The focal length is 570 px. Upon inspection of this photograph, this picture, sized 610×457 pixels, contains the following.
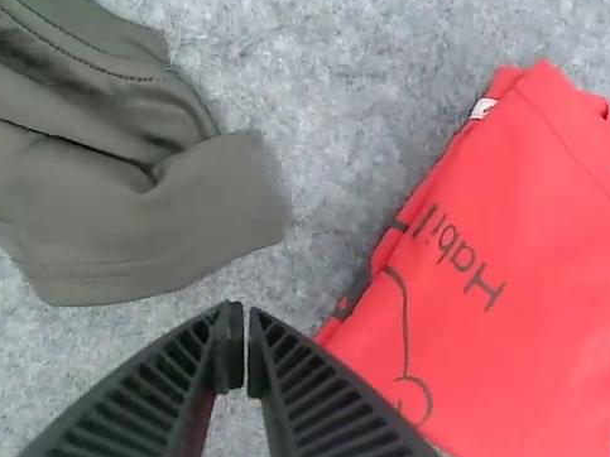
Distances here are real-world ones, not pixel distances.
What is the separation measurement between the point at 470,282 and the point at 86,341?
171 mm

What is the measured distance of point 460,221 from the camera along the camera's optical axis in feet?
0.845

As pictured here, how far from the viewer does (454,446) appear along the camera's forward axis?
10.15 inches

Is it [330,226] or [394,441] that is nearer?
[394,441]

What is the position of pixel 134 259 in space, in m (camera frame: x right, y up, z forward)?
(-0.069, -0.013, 0.228)

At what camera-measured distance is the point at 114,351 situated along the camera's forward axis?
23.1cm

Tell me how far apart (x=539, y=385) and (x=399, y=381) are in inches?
2.72

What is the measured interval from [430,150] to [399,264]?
0.200 feet

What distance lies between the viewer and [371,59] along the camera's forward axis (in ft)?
0.865

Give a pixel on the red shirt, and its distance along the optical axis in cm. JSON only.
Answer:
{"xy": [524, 303], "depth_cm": 27.1}

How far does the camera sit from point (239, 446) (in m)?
0.247

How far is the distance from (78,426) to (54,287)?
0.485 feet

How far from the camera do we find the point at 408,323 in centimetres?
25.3

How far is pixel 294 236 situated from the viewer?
0.832ft

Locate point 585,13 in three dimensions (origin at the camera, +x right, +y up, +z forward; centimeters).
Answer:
(14.4, 11.1, 30.0)

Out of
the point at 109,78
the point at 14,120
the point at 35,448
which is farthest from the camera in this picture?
the point at 109,78

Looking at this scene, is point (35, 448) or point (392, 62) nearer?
point (35, 448)

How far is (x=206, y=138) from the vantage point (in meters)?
0.240
